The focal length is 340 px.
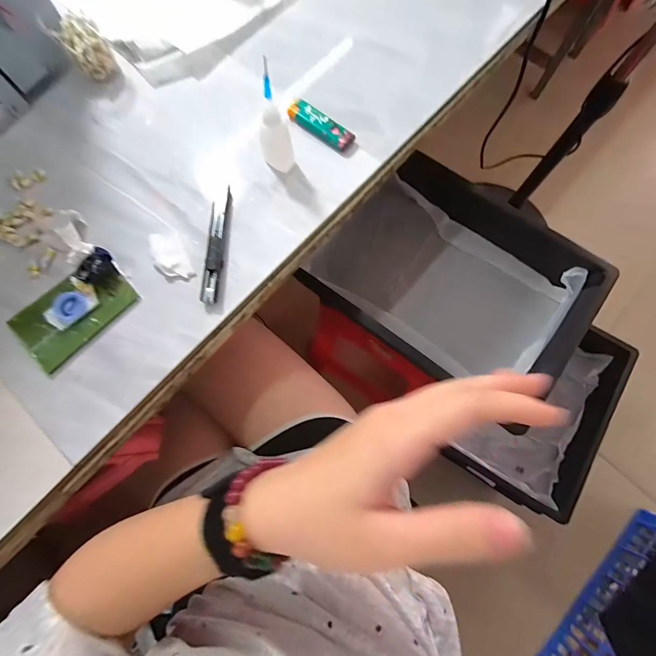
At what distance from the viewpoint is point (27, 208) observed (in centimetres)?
33.3

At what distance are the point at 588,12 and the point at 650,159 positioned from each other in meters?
0.54

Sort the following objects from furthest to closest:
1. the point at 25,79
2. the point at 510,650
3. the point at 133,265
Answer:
the point at 510,650
the point at 25,79
the point at 133,265

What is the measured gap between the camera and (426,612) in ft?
1.07

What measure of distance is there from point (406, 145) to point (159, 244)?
280 millimetres

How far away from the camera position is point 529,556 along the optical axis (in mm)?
1028

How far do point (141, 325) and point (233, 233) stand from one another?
0.404ft

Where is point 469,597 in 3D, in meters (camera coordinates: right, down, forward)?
(0.444, 0.843, 1.052)

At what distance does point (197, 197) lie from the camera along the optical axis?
0.35 meters

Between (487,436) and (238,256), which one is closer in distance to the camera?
(238,256)

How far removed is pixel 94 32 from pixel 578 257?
69.3 centimetres

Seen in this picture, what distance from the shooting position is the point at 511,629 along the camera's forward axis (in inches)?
38.56

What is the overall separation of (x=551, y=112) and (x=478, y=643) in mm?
1795

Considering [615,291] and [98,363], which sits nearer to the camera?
[98,363]

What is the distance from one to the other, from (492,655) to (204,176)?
1.40 meters

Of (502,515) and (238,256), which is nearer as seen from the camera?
(502,515)

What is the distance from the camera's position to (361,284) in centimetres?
59.8

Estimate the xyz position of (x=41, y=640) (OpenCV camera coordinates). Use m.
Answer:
(-0.172, 0.188, 0.202)

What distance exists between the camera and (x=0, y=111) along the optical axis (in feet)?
1.16

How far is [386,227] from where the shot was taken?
0.63m

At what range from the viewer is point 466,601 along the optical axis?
1048 mm

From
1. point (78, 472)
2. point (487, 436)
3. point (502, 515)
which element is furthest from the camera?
point (487, 436)

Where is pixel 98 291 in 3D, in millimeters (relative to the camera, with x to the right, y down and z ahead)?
(-212, -34, 310)
